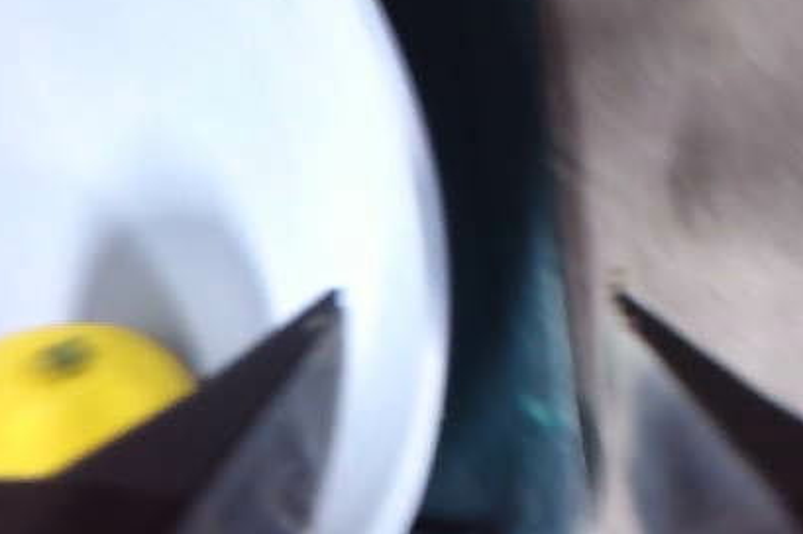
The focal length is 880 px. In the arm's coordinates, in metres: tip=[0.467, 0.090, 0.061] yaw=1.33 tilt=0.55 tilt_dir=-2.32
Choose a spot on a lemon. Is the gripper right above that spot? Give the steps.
Lemon: pixel (34, 399)
Where the gripper would land: (580, 286)
Error right in the image ≈ -0.084 m
Error up in the image ≈ -0.021 m
Image right, in the arm's axes = (cos(yaw), sin(yaw)) = (cos(1.33), sin(1.33)) = (0.238, 0.971)
Image up, in the arm's axes = (-sin(yaw), cos(yaw)) = (-0.971, 0.238)
Move = error right × image right + error up × image up = -0.084 × (0.238, 0.971) + (-0.021) × (-0.971, 0.238) = (0.000, -0.087) m
Goal = tip + move = (0.467, 0.090) + (0.000, -0.087) = (0.467, 0.003) m
Distance to move = √(0.000² + (-0.087)²) = 0.087 m
Lined up (within 0.02 m)? 0.087 ≥ 0.02, so no
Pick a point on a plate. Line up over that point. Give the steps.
Plate: pixel (126, 105)
Where the gripper would land: (580, 286)
Error right in the image ≈ -0.100 m
Error up in the image ≈ 0.028 m
Image right, in the arm's axes = (cos(yaw), sin(yaw)) = (cos(1.33), sin(1.33)) = (0.238, 0.971)
Image up, in the arm's axes = (-sin(yaw), cos(yaw)) = (-0.971, 0.238)
Move = error right × image right + error up × image up = -0.100 × (0.238, 0.971) + 0.028 × (-0.971, 0.238) = (-0.051, -0.090) m
Goal = tip + move = (0.467, 0.090) + (-0.051, -0.090) = (0.416, 0.000) m
Distance to move = √((-0.051)² + (-0.090)²) = 0.103 m
Already lined up (within 0.02 m)? 0.103 ≥ 0.02, so no
